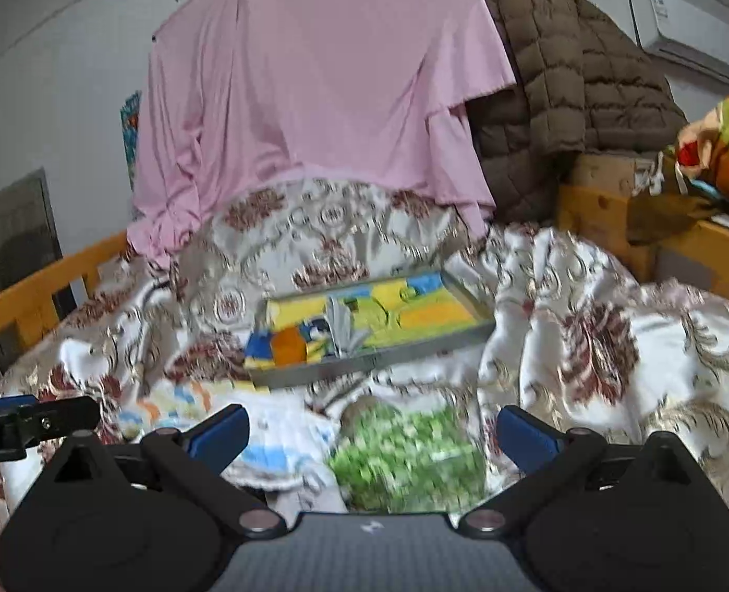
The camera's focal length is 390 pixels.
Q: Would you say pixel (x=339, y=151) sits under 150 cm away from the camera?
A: yes
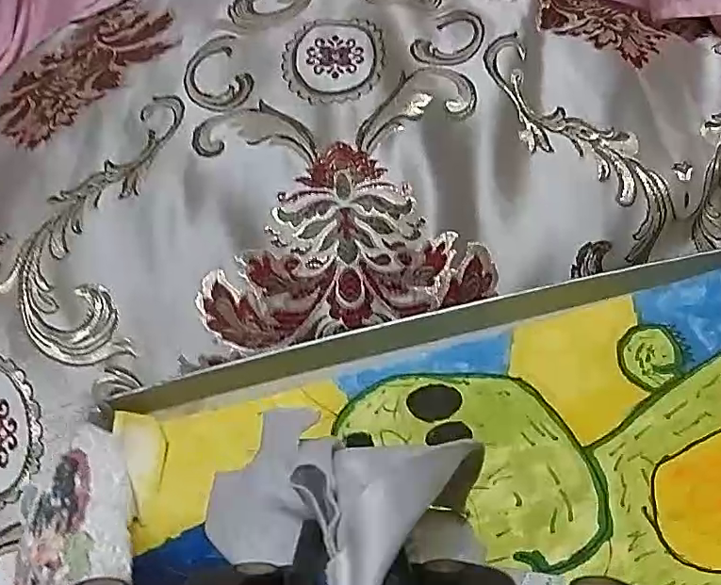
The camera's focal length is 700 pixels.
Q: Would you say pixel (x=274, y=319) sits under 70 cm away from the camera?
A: yes
